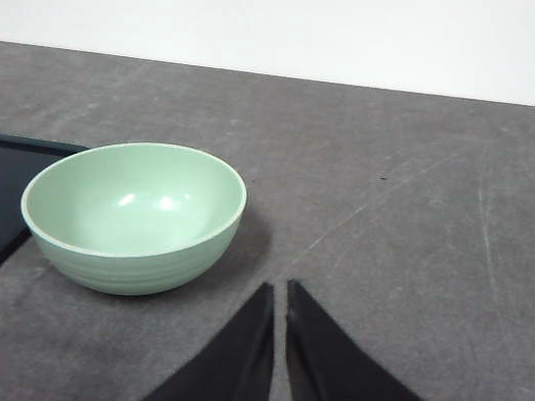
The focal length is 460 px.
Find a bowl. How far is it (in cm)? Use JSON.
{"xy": [131, 218], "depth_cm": 35.4}
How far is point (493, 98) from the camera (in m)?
0.705
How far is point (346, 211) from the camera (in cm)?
40.5
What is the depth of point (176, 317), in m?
0.285
